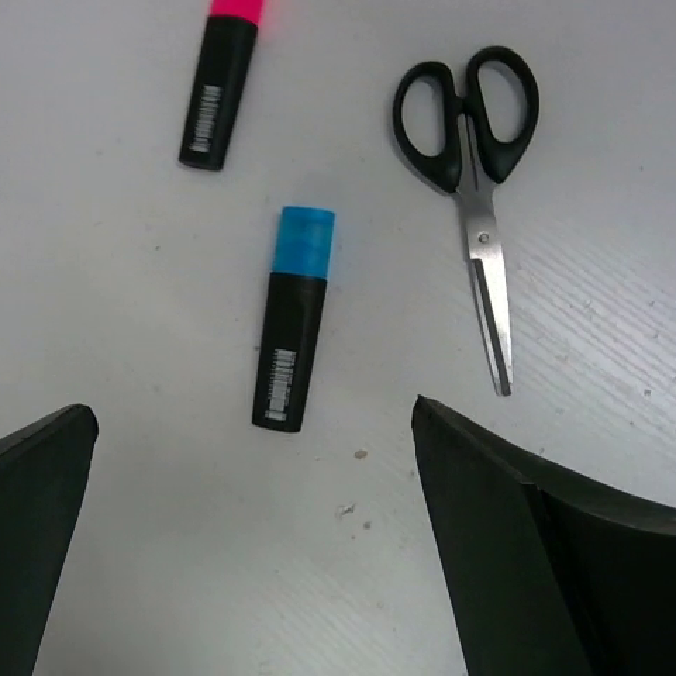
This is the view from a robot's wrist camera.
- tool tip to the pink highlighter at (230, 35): 20.9 centimetres
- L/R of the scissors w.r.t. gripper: Right
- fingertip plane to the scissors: 15.1 centimetres
